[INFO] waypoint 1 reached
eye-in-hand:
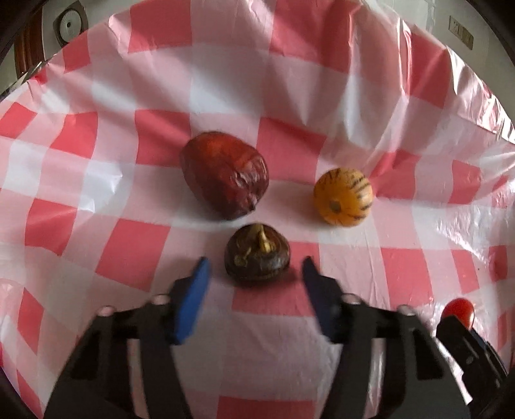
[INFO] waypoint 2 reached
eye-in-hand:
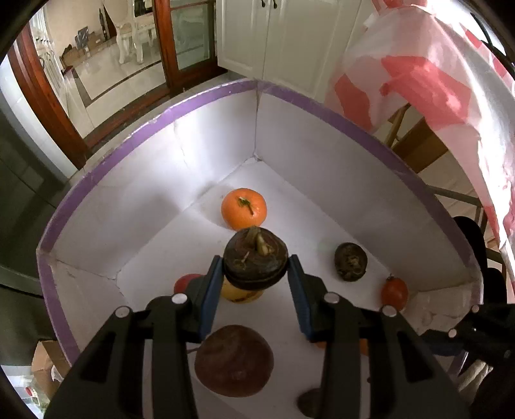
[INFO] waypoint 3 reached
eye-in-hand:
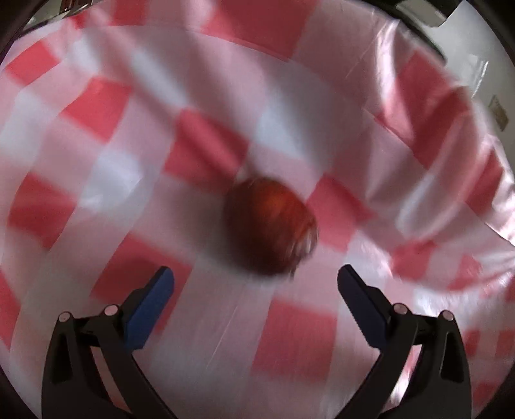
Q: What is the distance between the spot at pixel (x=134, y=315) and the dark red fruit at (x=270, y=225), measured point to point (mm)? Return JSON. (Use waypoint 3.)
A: {"result_mm": 86}
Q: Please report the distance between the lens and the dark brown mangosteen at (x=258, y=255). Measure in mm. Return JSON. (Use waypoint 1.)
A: {"result_mm": 109}
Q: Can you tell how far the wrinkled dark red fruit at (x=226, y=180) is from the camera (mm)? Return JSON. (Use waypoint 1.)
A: {"result_mm": 120}
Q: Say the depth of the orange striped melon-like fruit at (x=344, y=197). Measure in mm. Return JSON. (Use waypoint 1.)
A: {"result_mm": 125}
